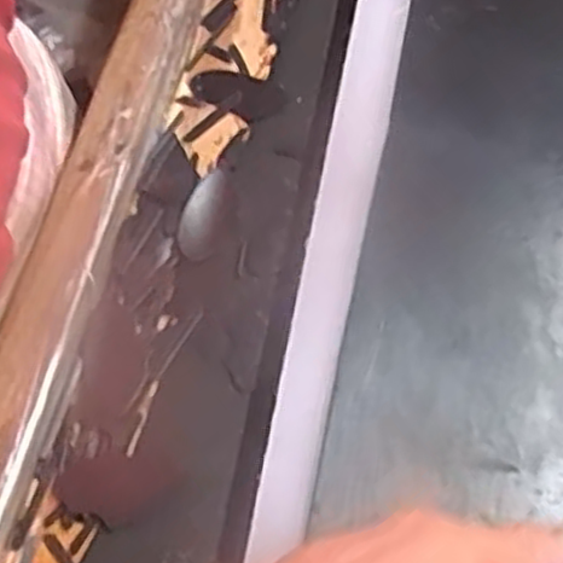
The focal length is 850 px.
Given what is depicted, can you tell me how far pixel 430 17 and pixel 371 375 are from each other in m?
0.208

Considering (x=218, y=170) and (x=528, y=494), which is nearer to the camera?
(x=528, y=494)

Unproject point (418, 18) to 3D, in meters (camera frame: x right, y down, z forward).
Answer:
(0.074, -0.142, 0.450)

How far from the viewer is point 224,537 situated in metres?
0.368

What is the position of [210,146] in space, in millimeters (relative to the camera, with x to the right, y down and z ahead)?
(-39, -75, 472)

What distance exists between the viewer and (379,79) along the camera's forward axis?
43.5 cm

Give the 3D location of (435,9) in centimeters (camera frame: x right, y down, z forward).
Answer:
(8.4, -14.8, 45.3)

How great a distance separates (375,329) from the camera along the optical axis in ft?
1.213

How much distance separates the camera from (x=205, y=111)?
483 millimetres

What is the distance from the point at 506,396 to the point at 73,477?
19.5 centimetres

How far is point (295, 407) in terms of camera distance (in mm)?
361

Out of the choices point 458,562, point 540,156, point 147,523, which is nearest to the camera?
point 458,562

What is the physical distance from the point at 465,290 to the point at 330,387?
7.7 cm

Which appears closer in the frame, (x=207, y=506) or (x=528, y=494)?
(x=528, y=494)

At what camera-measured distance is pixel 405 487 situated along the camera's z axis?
0.339 meters

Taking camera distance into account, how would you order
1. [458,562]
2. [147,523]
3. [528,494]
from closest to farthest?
1. [458,562]
2. [528,494]
3. [147,523]

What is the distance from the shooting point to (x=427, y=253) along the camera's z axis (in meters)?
0.389

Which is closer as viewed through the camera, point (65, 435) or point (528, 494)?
point (528, 494)

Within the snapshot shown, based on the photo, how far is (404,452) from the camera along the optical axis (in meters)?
0.346

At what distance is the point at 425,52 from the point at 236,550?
0.871 feet

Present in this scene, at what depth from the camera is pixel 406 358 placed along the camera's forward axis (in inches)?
14.33

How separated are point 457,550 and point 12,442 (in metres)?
0.196

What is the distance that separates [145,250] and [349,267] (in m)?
0.111
